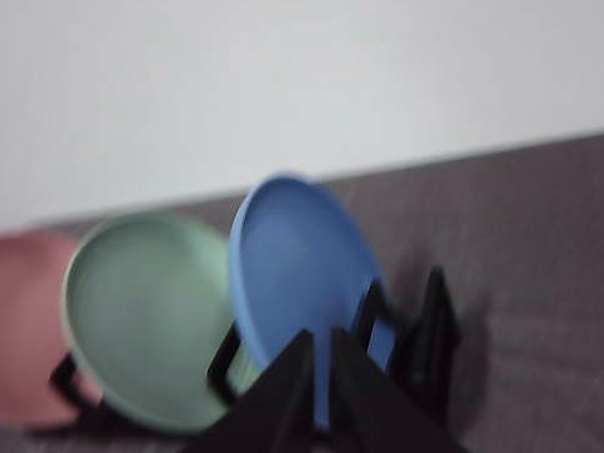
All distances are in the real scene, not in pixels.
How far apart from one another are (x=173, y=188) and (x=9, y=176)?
0.334 m

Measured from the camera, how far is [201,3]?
771 mm

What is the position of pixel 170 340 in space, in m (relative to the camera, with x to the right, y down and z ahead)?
(-0.111, 0.096, 0.488)

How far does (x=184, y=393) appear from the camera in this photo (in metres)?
0.466

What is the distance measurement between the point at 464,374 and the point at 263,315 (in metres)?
0.180

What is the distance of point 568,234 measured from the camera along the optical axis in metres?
0.555

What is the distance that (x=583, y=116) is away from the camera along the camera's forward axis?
0.709m

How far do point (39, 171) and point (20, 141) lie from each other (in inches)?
2.42

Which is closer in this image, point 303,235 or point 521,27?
point 303,235

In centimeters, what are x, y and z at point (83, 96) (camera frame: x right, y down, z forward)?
(-34.6, -20.7, 91.0)

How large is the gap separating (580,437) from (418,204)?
0.361m

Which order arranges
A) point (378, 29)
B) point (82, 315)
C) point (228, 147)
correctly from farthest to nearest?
point (228, 147) → point (378, 29) → point (82, 315)

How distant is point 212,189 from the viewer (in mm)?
952

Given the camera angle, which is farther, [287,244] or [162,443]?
[162,443]

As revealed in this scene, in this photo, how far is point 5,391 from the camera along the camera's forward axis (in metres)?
0.510

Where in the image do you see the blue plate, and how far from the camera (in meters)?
[298, 271], 0.446 meters

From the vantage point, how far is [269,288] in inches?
16.06

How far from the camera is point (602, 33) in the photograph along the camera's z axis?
65.0 cm
